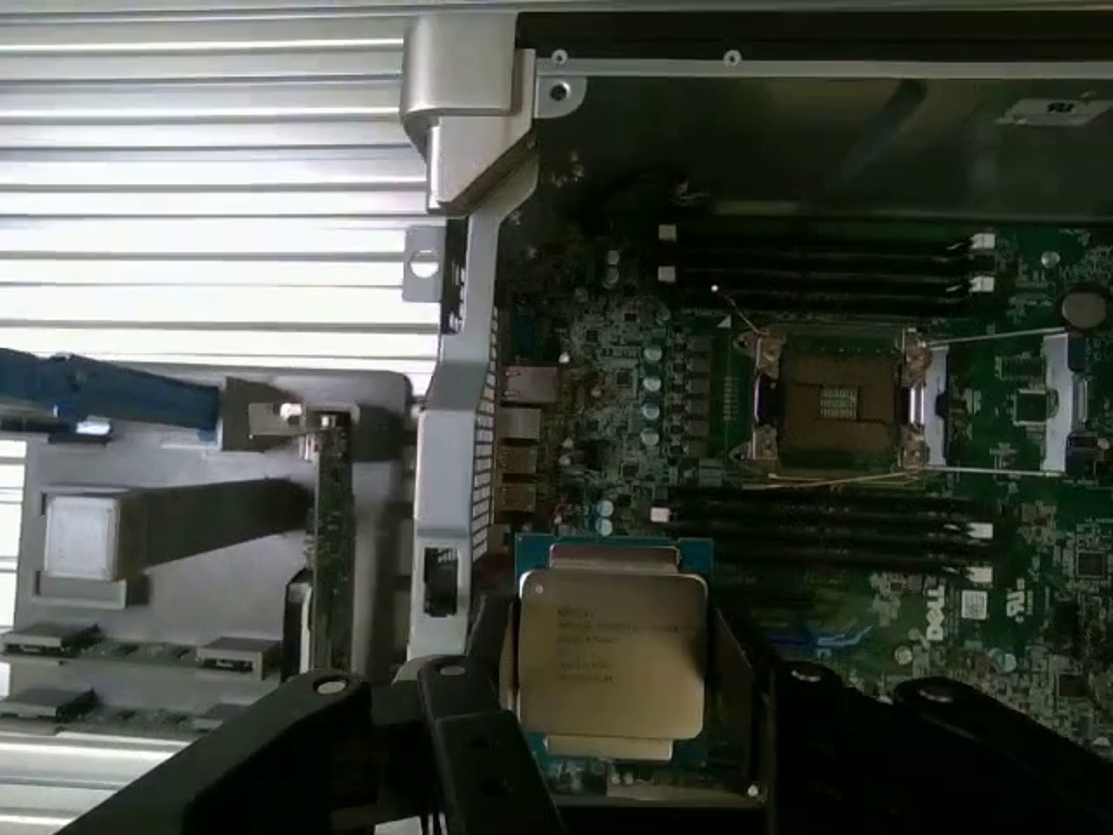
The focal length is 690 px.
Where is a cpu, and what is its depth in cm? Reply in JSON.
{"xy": [614, 658], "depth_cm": 13.6}
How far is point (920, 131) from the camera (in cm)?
24.2
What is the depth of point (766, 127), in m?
0.240
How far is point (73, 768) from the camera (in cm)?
37.5
